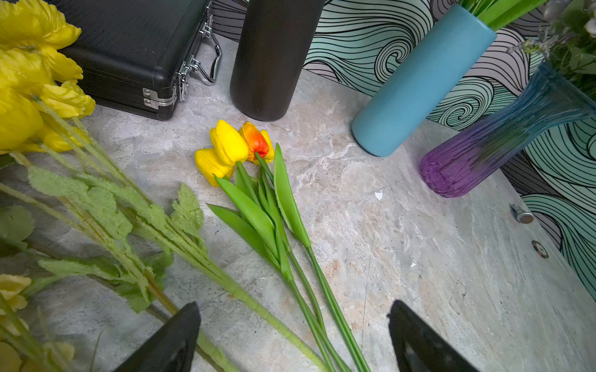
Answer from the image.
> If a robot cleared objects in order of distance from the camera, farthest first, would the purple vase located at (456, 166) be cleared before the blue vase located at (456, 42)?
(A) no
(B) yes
(B) yes
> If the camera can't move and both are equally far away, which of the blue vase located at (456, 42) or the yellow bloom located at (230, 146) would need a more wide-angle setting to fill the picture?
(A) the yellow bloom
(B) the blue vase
(B) the blue vase
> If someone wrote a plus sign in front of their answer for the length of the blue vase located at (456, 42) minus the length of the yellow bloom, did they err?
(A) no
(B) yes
(A) no
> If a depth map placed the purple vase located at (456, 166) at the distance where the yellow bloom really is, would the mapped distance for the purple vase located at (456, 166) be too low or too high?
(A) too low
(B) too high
(A) too low
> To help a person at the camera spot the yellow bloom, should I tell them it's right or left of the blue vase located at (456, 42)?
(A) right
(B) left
(B) left
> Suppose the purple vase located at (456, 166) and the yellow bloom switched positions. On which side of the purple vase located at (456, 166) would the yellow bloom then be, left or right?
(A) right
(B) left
(A) right
